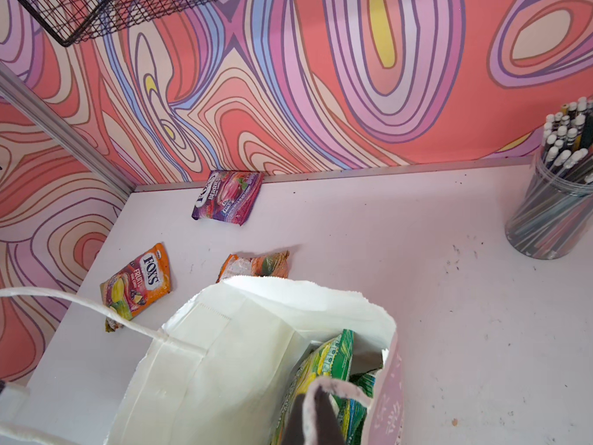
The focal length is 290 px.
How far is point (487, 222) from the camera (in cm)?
46.4
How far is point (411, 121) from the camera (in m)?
0.52
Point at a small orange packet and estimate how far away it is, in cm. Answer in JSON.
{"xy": [141, 282], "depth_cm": 59.9}
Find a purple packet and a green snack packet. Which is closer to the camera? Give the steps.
Purple packet: pixel (232, 188), depth: about 64.9 cm
Green snack packet: pixel (328, 363), depth: about 23.8 cm
Comparison: 23.8 < 64.9
Closer to the camera: green snack packet
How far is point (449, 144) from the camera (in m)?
0.54
